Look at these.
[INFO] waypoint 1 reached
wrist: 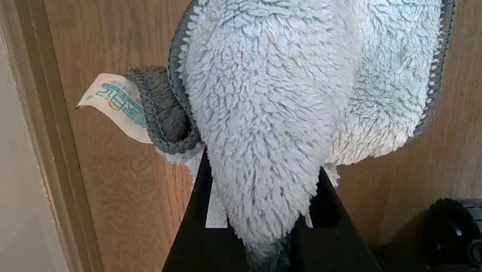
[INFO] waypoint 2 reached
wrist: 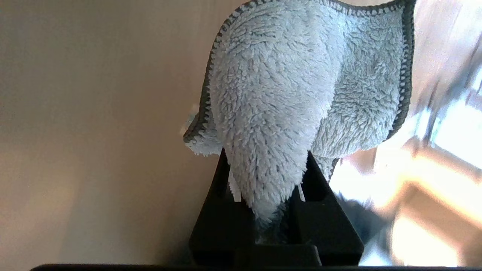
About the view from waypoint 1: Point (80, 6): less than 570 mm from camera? yes
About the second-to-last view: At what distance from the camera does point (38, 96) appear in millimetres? 403 mm
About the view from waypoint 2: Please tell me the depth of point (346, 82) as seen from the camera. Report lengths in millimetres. 120 mm
